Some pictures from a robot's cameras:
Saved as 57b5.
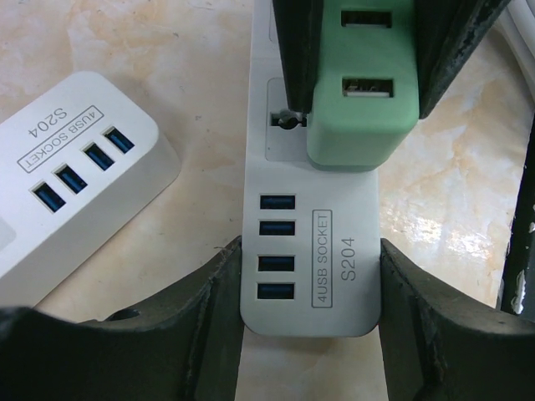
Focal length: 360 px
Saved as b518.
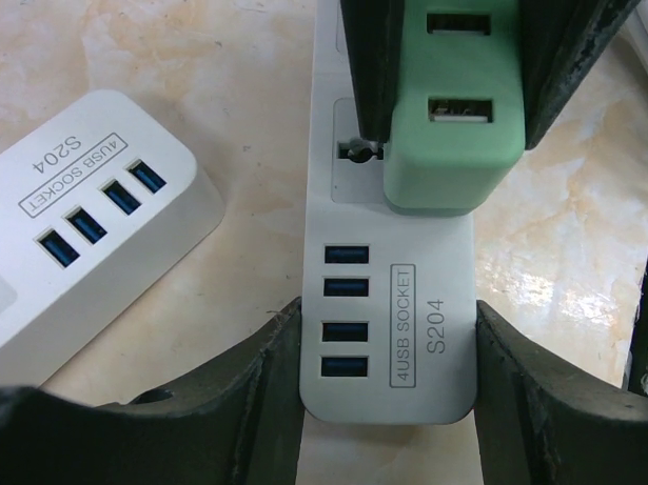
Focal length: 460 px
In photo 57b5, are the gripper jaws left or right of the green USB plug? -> left
